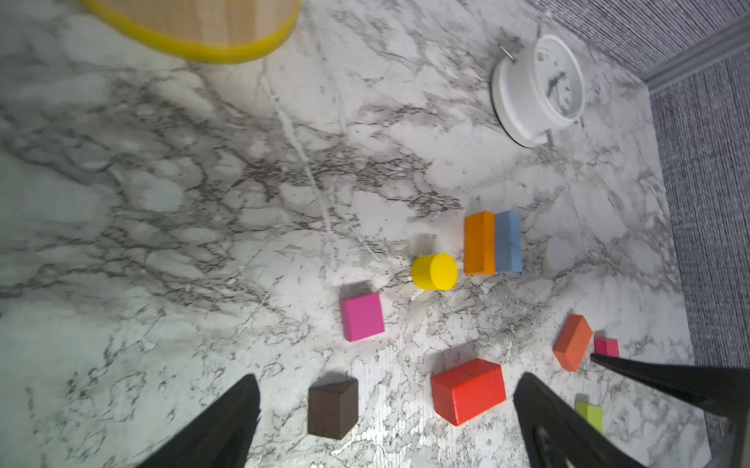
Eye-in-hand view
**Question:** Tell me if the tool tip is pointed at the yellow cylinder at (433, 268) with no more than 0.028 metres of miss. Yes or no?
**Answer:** No

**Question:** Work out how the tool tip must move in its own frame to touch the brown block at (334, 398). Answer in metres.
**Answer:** left by 0.035 / down by 0.089 / forward by 0.057

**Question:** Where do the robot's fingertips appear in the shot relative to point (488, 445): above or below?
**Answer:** Above

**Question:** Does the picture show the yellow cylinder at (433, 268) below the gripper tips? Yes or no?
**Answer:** No

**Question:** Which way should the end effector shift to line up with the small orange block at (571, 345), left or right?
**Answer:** right

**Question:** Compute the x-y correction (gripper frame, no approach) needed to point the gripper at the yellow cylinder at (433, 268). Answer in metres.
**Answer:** right by 0.042 / down by 0.031

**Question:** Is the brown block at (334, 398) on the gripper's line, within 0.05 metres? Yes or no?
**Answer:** No

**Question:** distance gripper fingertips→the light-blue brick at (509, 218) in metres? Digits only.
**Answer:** 0.234

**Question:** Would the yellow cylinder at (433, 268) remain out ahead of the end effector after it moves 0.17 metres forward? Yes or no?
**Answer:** No

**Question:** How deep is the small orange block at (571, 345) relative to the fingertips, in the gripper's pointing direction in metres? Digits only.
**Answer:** 0.163

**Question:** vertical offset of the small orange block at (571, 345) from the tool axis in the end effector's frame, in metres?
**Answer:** down by 0.157

